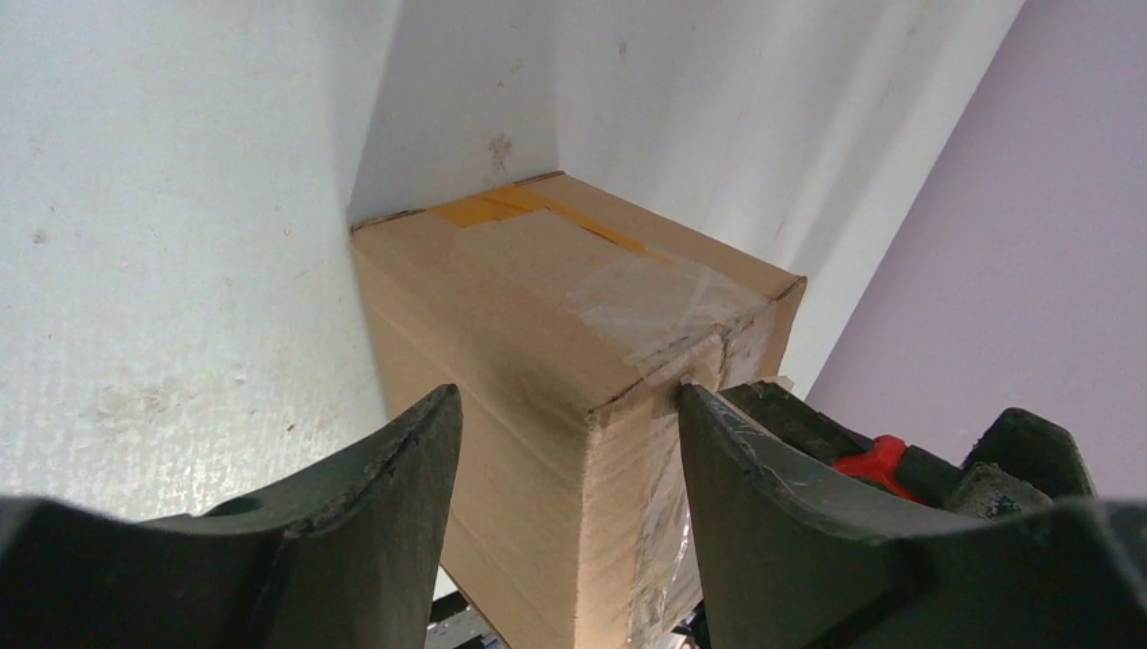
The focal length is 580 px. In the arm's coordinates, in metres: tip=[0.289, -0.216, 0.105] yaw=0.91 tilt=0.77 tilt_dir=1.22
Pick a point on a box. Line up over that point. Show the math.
Box: at (551, 300)
Where the gripper would land: (568, 395)
Error right in the image ~ 0.015 m, ignoring height (the point only appears left of the landing spot because of the viewpoint)
Error up in the image ~ 0.009 m
Image right, in the arm's axes = (cos(yaw), sin(yaw)) = (cos(0.91), sin(0.91)) = (0.614, 0.790)
Image up, in the arm's axes = (-sin(yaw), cos(yaw)) = (-0.790, 0.614)
Move = error right * image right + error up * image up = 0.015 * (0.614, 0.790) + 0.009 * (-0.790, 0.614) = (0.002, 0.017) m
New position = tip + move = (0.289, -0.216) + (0.002, 0.017) = (0.291, -0.199) m
Distance to move = sqrt(0.002**2 + 0.017**2) = 0.017 m
Already lined up (within 0.02 m)? 0.017 < 0.02, so yes
